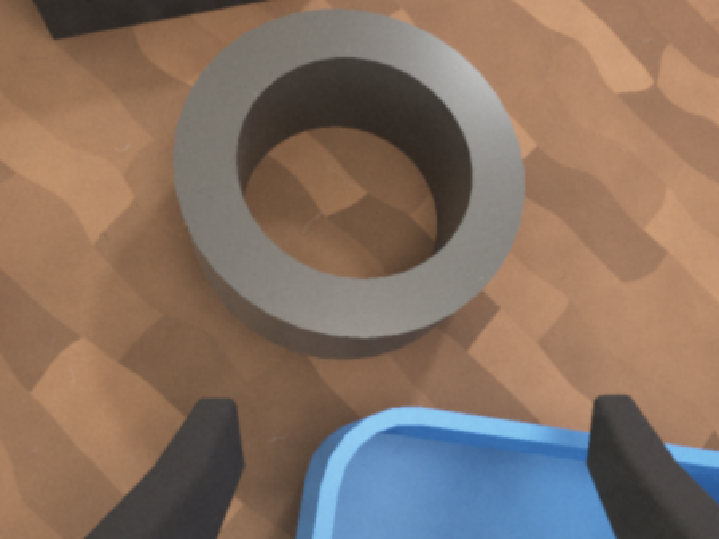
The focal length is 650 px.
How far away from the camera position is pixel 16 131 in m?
0.248

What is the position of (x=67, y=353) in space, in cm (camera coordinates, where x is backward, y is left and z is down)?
(-22.9, 9.9, 2.9)

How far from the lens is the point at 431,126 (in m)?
0.237

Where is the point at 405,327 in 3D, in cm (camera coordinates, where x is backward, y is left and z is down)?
(-19.7, -1.4, 1.8)

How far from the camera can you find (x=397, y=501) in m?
0.226

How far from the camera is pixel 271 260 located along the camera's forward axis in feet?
0.648

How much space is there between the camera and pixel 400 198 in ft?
0.857

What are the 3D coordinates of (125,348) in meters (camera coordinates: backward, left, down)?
(-0.232, 0.081, 0.028)

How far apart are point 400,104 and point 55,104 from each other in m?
0.127

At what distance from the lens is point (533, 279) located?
10.21 inches

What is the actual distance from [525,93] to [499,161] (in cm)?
8.1

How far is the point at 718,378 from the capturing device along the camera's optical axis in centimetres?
25.9

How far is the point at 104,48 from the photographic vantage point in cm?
26.1

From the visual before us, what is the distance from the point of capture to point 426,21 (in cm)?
28.5
